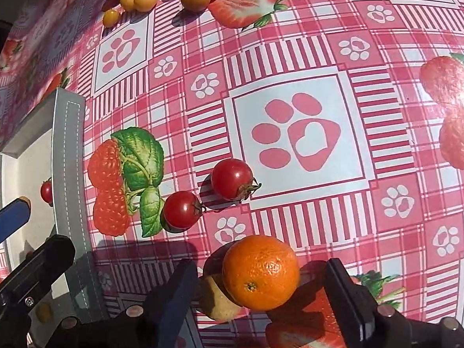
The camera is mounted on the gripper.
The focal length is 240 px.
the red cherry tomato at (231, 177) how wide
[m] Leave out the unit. 0.02
